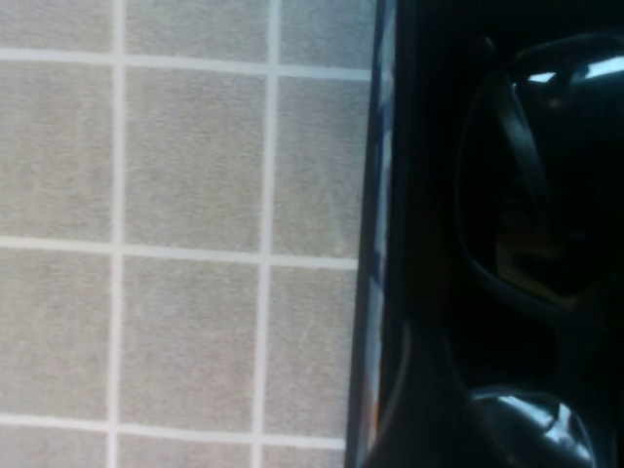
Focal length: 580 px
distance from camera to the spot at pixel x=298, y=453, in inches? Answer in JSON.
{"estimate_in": 6.2}
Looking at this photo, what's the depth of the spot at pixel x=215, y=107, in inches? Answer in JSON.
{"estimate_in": 5.9}
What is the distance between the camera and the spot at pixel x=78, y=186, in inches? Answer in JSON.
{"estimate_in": 6.0}
